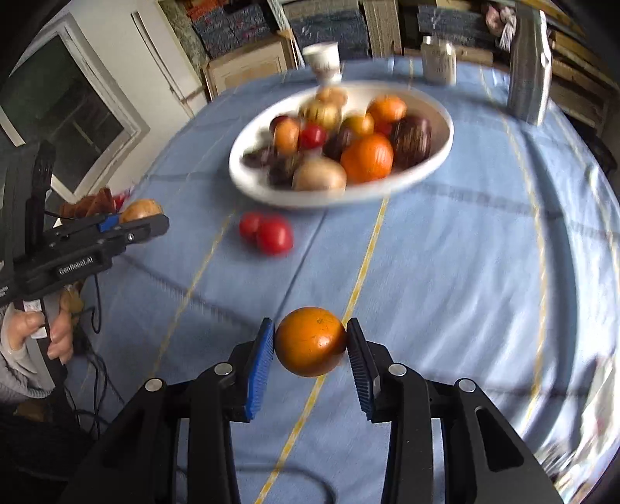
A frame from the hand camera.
With the camera held level facing south, which way from centre lies the white oval plate @ <440, 147>, west or east?
(A) east (B) west
Answer: B
A robot reported the paper cup as the less distant object compared with the orange fruit @ <310, 336>. Was that report accurate?
(A) no (B) yes
Answer: A
If the hand sits mid-frame, which side of it, right or left, has more room to spare because of the white oval plate @ <440, 147>?
(A) right (B) left
Answer: B
